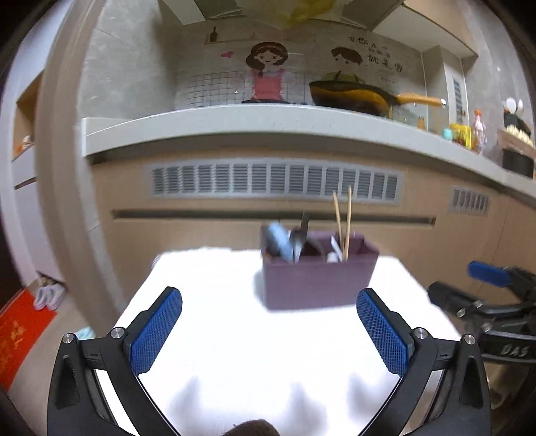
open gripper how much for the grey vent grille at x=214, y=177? My estimate is 3.1 inches.
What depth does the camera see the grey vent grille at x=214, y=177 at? About 16.1 inches.
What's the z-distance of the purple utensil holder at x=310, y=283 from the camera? The purple utensil holder at x=310, y=283 sits about 11.8 inches away.
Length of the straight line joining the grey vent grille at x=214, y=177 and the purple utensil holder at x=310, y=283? ~11.0 inches
